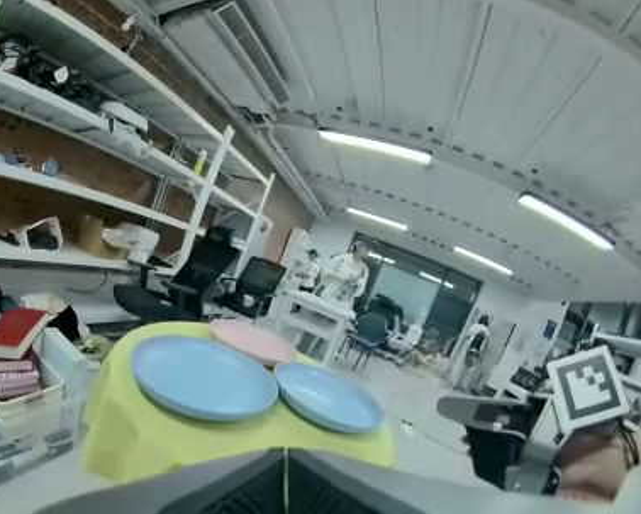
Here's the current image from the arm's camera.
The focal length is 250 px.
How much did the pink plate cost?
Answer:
I can't tell the pink plate's price from what I see.
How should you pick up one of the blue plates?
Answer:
Grip the rim gently, keep it level
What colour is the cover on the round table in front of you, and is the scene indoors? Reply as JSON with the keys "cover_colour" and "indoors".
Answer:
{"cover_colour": "yellow", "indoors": true}
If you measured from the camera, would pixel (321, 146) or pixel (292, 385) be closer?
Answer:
pixel (292, 385)
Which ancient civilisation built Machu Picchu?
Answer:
The Inca
